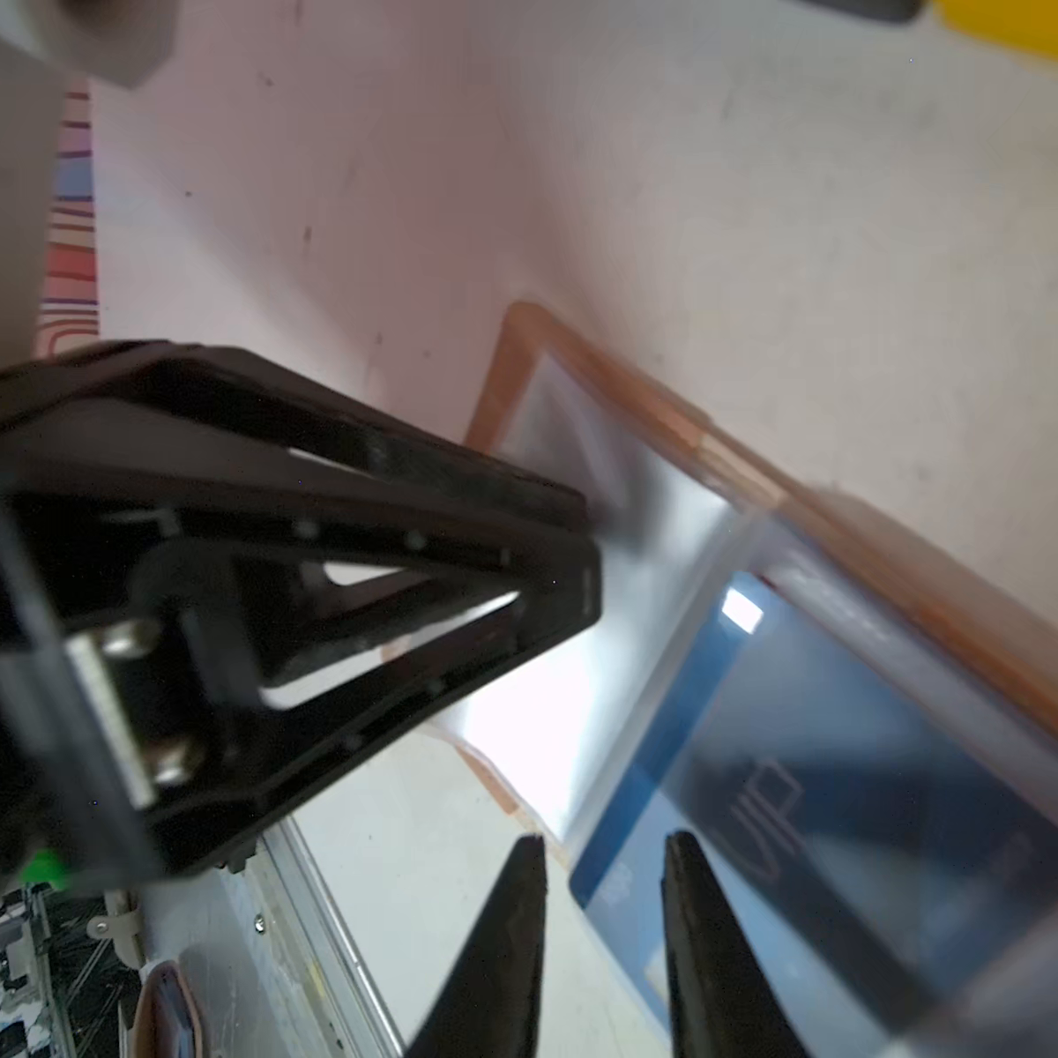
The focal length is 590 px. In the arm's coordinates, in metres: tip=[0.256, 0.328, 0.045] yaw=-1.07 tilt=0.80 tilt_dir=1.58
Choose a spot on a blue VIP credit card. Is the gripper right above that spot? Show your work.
Blue VIP credit card: pixel (892, 868)
Where the gripper would land: (667, 813)
Gap right in the picture ≈ 0.038 m
Gap up in the picture ≈ 0.007 m (measured parallel to the ground, though from here the point appears below the landing spot)
Picture right, in the arm's axes = (cos(yaw), sin(yaw)) = (cos(-1.07), sin(-1.07)) = (0.480, -0.877)
Picture up, in the arm's axes = (-sin(yaw), cos(yaw)) = (0.877, 0.480)
Move = gap right · picture right + gap up · picture up = 0.038 · (0.480, -0.877) + 0.007 · (0.877, 0.480) = (0.024, -0.030) m
Goal = tip + move = (0.256, 0.328) + (0.024, -0.030) = (0.280, 0.298) m
Distance to move = √(0.024² + (-0.030)²) = 0.038 m
Lined up (within 0.02 m)? 0.038 ≥ 0.02, so no
